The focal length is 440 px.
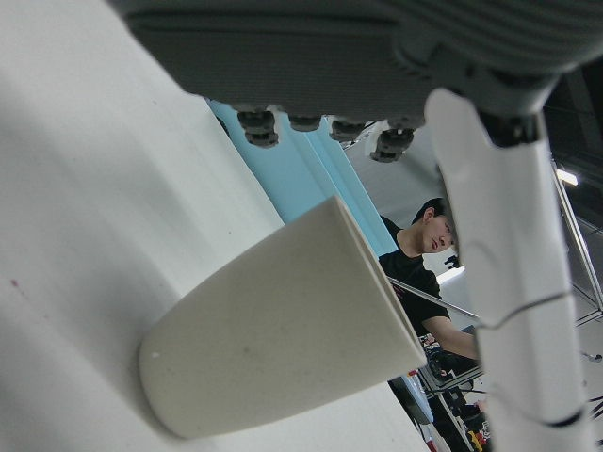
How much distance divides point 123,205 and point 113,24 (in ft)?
0.723

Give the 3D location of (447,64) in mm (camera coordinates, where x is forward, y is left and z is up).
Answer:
(70, -23, 26)

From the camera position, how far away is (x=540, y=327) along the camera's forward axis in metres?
0.087

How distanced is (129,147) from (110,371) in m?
0.162

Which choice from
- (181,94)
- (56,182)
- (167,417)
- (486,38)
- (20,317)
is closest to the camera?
(486,38)

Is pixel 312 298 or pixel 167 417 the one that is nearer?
pixel 312 298

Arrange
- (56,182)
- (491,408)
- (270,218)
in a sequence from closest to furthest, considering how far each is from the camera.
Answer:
(491,408) < (56,182) < (270,218)

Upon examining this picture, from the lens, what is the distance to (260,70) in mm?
81

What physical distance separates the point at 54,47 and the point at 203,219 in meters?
0.148

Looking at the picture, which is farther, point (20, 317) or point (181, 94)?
point (181, 94)

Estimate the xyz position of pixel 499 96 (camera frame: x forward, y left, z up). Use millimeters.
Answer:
(67, -30, 20)

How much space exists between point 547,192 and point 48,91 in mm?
244

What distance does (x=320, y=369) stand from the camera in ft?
0.505

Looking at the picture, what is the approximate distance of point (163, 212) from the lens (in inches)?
11.12

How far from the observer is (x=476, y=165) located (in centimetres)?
7.6

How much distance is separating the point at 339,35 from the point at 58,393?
0.142 m

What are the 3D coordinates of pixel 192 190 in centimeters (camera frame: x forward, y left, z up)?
(35.0, 8.9, 2.7)

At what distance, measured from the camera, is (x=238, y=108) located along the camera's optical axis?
0.153 meters

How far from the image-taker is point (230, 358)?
0.162 meters

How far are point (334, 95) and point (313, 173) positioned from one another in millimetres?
503

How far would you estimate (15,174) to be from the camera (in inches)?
6.97

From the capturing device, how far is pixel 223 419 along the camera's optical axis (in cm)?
17.1
